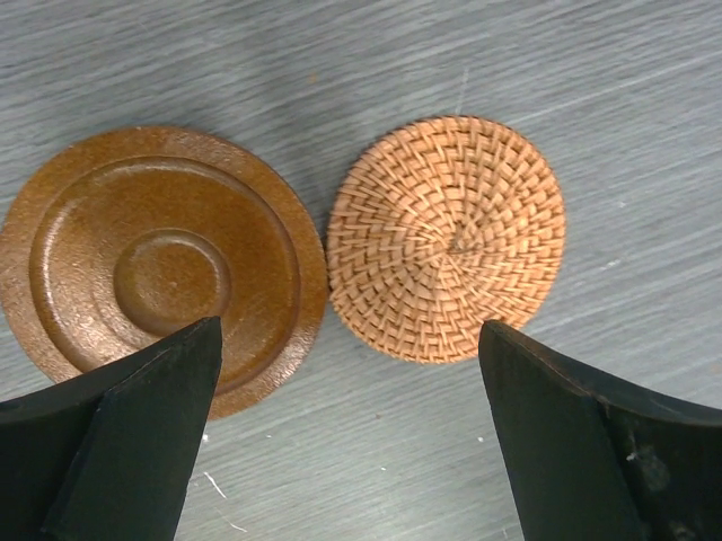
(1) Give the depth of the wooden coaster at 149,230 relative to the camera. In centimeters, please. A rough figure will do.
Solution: 15
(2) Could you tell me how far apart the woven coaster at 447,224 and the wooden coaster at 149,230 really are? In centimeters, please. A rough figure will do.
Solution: 11
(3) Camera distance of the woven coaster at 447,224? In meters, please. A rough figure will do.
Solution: 0.17
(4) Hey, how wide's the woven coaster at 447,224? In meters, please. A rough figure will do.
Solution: 0.10
